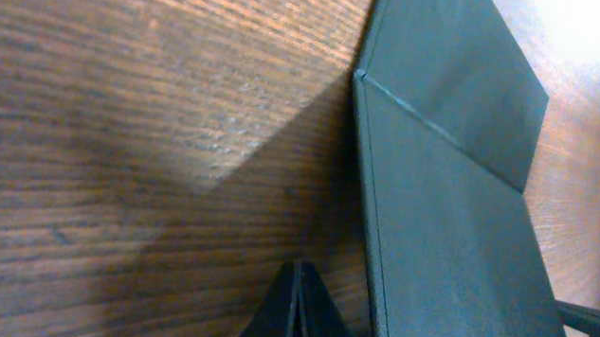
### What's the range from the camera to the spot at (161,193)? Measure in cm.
About 7.9 cm.

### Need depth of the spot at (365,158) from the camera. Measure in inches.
It's 3.8 in away.

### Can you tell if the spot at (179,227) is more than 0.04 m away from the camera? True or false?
True

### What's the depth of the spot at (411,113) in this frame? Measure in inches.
5.1 in from the camera.

